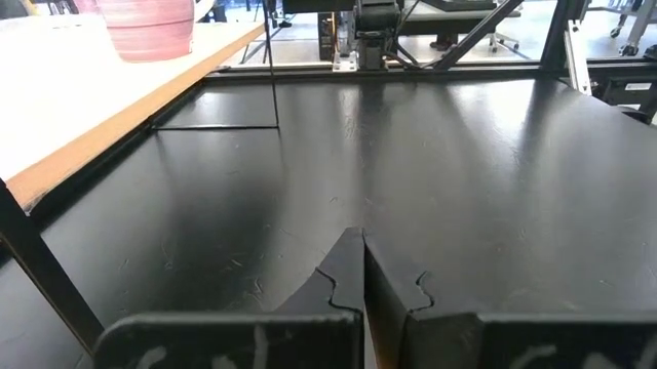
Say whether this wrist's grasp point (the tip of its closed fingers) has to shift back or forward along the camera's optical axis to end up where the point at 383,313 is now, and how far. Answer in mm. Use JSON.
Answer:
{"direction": "back", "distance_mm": 32}

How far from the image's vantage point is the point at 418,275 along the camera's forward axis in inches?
2.82

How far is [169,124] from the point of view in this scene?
53.9 centimetres

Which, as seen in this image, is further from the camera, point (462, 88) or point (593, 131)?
point (462, 88)

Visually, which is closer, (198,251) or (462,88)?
(198,251)

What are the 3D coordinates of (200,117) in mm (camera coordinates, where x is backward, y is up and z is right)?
(-560, 118, -221)

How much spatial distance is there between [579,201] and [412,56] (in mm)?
494

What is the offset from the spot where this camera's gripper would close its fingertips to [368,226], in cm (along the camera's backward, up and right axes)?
(-20.2, -1.7, 2.4)

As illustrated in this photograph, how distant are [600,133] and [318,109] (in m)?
0.410

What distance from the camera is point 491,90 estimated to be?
0.612 m

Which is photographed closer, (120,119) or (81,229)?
(120,119)

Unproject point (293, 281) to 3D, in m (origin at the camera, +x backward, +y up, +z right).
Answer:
(-0.260, -0.074, -0.030)

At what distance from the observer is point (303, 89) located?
2.161ft

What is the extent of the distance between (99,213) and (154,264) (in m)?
0.121

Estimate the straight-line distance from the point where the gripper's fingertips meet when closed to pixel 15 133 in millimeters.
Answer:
162

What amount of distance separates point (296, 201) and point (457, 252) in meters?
0.165

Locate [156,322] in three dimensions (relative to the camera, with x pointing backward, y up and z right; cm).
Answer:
(-3.5, -1.5, -1.9)

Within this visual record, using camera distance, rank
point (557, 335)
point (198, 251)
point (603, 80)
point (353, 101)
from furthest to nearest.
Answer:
1. point (603, 80)
2. point (353, 101)
3. point (198, 251)
4. point (557, 335)

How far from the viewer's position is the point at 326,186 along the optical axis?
0.370 meters

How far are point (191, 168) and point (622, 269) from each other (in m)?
0.442

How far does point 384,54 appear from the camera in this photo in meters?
0.694

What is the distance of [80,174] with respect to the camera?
0.409 meters

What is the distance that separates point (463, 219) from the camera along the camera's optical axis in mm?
312

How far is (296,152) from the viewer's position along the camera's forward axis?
442mm

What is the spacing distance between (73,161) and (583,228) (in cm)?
37.4

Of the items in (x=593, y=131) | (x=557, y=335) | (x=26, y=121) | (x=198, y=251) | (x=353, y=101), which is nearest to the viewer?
(x=557, y=335)

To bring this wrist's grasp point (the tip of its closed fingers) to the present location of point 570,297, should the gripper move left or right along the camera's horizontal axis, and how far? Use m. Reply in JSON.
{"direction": "right", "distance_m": 0.162}
